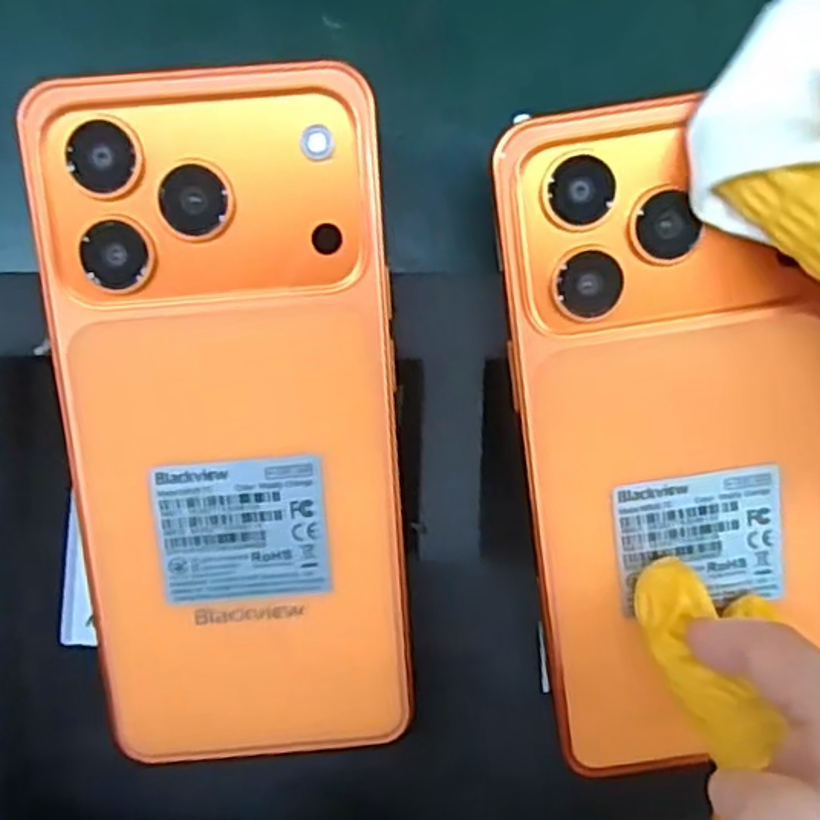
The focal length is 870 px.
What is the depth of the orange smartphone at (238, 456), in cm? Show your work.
Edges: (185, 70), (238, 758)
Actual size across the line of sight ≈ 16.2 cm
Size in the image = √((238 - 185)² + (758 - 70)²) = 690 px
Distance from the camera = focal length × actual size / size in the image = 870 × 16.2 / 690 = 20.4 cm
